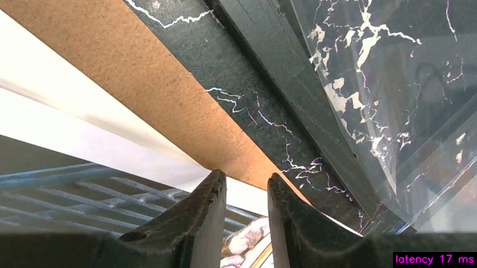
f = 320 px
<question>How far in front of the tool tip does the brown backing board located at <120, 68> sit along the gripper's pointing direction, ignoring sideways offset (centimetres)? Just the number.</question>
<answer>0.7</answer>
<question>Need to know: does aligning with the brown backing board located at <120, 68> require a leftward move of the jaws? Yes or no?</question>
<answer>Yes</answer>
